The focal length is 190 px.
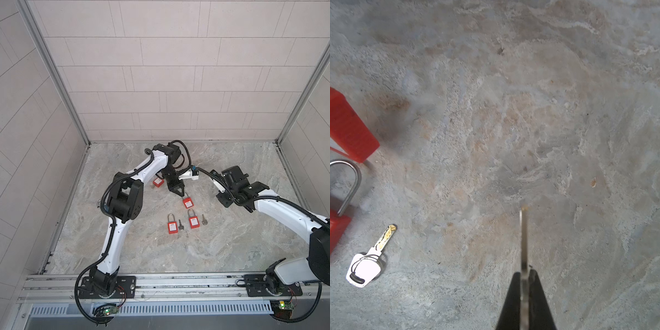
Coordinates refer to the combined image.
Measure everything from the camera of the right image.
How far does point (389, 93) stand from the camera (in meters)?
0.195

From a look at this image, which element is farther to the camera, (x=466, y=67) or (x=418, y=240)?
(x=466, y=67)

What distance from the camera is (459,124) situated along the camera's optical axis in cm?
20.0

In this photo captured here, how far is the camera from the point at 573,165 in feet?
0.691

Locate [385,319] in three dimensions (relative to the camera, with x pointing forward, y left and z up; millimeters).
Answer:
(174, 97, -131)

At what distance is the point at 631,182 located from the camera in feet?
0.714

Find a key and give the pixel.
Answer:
(524,240)

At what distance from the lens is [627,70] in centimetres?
23.4

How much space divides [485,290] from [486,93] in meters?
0.192

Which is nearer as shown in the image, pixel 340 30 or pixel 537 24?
pixel 340 30

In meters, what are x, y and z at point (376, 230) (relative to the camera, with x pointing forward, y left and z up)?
(0.182, 0.106, -0.056)

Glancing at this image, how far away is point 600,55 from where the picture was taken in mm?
231

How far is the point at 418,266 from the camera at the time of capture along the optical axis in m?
0.181

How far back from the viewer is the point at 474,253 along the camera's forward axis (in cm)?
18.8

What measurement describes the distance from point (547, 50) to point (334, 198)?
0.842 feet

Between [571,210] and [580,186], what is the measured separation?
29 millimetres

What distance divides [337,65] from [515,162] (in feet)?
0.591
